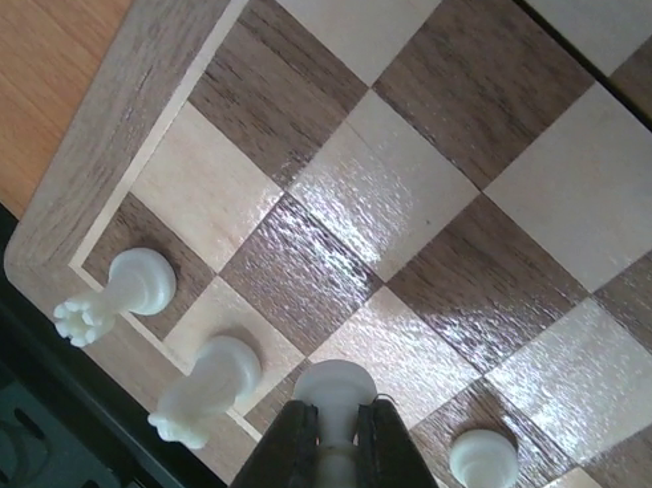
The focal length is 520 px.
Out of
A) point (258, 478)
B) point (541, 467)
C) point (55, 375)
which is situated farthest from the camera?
point (55, 375)

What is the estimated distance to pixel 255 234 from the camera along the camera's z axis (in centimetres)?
12.4

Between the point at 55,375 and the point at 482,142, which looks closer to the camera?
the point at 482,142

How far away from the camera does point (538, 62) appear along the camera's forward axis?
9.3 cm

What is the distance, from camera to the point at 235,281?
130 mm

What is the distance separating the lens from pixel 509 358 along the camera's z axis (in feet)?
0.373

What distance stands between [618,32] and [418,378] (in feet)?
0.268

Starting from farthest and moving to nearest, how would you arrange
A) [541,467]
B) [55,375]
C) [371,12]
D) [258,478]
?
[55,375] > [541,467] > [371,12] > [258,478]

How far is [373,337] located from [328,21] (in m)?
0.070

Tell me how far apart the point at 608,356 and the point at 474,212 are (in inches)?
1.62

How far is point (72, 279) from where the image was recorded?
0.147 metres

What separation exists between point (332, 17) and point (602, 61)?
0.165 ft

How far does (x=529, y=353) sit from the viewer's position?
0.112 meters

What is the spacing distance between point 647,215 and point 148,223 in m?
0.112

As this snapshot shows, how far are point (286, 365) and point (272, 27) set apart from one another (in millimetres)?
80

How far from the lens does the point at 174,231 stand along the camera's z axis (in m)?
0.131

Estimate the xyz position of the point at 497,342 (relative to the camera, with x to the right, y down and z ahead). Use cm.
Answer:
(3.8, 2.2, 11.3)

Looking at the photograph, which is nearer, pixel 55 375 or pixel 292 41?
pixel 292 41

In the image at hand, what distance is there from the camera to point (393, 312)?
11.9 cm

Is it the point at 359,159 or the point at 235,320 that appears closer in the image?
the point at 359,159

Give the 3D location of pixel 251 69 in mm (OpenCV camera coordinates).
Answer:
(-16, -37, 111)

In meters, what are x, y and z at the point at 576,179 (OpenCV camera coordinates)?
(0.048, -0.012, 0.098)

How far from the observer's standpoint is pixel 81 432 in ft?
0.653
